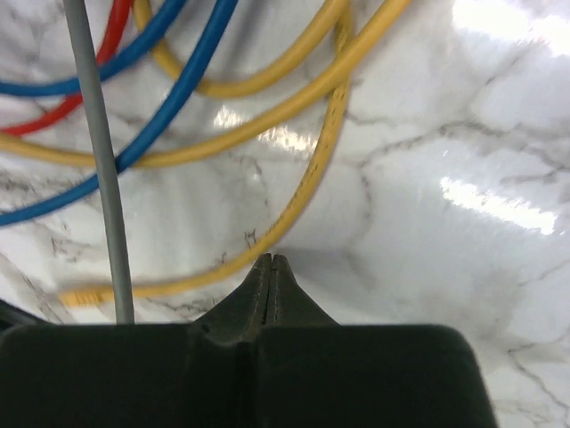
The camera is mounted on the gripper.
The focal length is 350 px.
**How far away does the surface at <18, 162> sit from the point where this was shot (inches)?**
6.9in

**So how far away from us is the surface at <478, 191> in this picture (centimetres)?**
12.0cm

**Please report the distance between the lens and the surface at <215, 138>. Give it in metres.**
0.135m

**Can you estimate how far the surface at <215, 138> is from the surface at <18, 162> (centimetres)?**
11.6cm

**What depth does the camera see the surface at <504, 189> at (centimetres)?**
11.7cm

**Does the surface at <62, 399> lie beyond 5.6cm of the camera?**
no

